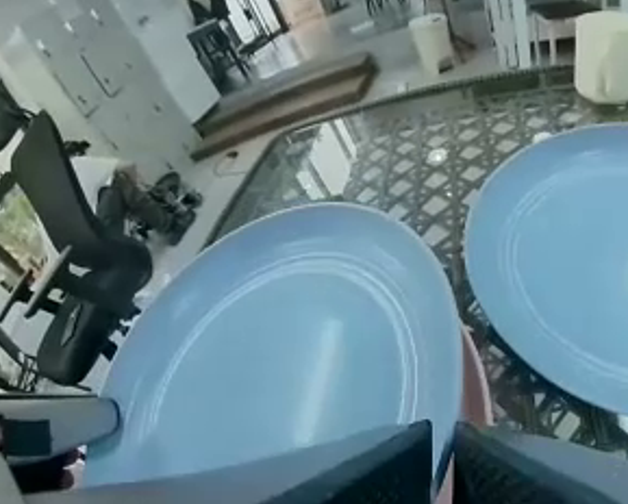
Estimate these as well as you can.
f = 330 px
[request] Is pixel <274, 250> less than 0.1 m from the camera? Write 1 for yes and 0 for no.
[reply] 0
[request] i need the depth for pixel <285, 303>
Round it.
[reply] 19 cm or so.
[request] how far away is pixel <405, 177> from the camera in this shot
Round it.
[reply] It's roughly 36 cm from the lens.
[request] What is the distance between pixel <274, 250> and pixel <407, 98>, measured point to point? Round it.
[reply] 40 cm
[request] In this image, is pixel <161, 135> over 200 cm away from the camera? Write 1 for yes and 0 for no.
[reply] 1
